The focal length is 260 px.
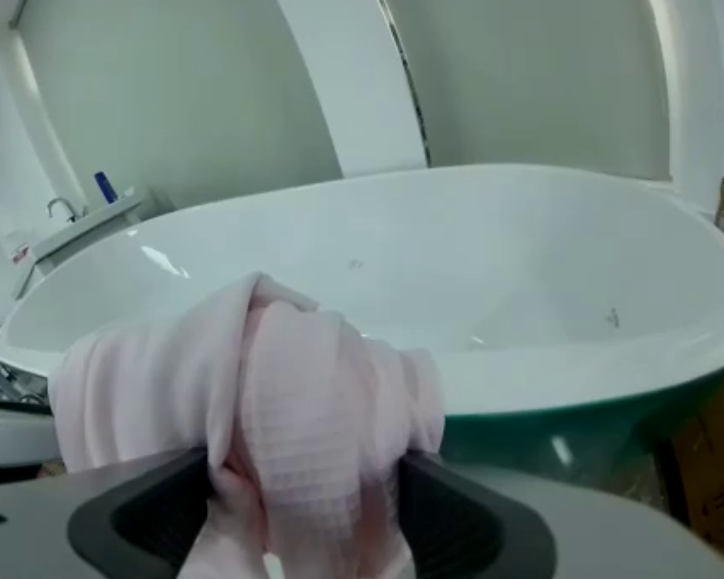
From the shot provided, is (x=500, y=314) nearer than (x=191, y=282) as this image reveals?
Yes

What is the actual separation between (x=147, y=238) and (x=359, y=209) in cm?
69.0

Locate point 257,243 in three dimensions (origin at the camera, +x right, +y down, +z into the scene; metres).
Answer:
(-0.303, -0.143, 0.721)

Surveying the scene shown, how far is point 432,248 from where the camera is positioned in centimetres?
62.8

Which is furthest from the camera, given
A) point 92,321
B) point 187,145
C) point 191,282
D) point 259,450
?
point 187,145

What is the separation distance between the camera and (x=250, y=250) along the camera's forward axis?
0.729 meters

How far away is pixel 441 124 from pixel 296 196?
445 millimetres

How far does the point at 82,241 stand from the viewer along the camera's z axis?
579 mm

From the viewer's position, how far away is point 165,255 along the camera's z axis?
689 millimetres

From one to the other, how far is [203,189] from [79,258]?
554 millimetres

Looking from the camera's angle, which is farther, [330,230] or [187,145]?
[187,145]

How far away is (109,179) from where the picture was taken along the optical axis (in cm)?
92.1

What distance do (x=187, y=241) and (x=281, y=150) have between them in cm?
43.4

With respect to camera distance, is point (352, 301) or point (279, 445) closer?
point (279, 445)

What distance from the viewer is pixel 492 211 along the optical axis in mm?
571

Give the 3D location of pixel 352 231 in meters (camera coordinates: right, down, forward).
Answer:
(-0.021, -0.146, 0.658)

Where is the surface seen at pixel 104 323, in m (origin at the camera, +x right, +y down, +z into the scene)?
(-0.718, 0.072, 0.494)

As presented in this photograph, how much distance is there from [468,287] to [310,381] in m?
0.620

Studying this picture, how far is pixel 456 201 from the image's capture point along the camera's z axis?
58.3 cm

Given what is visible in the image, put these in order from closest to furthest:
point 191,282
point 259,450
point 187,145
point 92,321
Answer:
point 259,450 → point 92,321 → point 191,282 → point 187,145

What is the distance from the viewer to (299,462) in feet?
0.210

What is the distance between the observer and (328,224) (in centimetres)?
66.5

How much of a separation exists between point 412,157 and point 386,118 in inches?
4.21
